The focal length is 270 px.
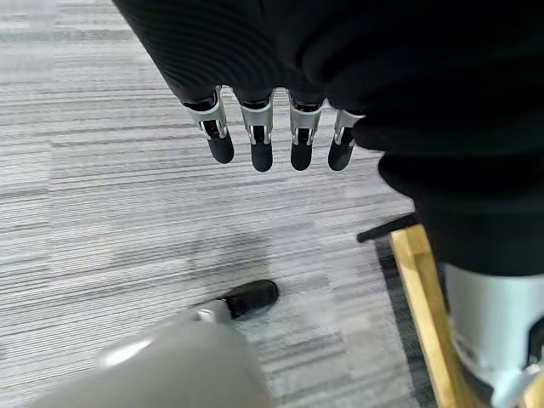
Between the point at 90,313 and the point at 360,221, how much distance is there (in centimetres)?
58.7

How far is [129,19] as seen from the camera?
2.62 inches

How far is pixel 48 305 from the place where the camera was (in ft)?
1.586

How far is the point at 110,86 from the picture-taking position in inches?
23.53

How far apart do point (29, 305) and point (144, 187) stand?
0.955 ft

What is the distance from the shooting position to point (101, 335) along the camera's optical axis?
19.22 inches

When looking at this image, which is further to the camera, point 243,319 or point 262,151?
point 243,319

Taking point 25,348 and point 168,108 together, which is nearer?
point 25,348

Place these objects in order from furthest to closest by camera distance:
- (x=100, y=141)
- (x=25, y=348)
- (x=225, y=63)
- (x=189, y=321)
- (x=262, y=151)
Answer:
(x=100, y=141) → (x=25, y=348) → (x=189, y=321) → (x=262, y=151) → (x=225, y=63)

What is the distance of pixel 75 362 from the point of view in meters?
0.471

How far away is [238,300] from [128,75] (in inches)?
22.26

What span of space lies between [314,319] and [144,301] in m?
0.343

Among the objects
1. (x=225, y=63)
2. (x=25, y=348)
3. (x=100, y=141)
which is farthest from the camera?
(x=100, y=141)

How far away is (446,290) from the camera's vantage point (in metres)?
0.067

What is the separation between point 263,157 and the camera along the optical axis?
18.9 cm

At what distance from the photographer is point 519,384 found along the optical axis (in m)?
0.062

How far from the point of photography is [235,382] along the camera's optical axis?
16.6 cm

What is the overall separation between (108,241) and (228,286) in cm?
25.1

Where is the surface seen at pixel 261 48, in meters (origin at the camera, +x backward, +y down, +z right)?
(-0.069, -0.044, -0.004)

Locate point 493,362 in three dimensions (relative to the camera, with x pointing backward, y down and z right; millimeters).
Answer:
(-62, 33, 50)

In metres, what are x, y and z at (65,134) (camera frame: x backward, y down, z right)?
(-0.555, -0.177, -0.443)

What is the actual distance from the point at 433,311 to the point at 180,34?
59.9cm

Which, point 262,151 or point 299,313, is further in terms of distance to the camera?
point 299,313
